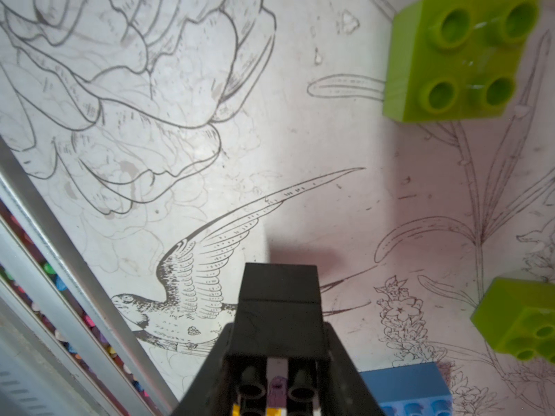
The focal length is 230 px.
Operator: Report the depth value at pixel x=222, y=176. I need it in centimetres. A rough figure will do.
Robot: 11 centimetres
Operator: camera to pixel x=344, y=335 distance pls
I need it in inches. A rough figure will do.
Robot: 6 inches
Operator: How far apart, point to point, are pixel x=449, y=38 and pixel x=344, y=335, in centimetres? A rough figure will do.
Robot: 15 centimetres
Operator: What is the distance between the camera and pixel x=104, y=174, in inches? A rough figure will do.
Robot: 4 inches
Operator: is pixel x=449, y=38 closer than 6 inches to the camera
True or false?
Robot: true
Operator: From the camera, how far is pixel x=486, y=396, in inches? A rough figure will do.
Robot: 7 inches
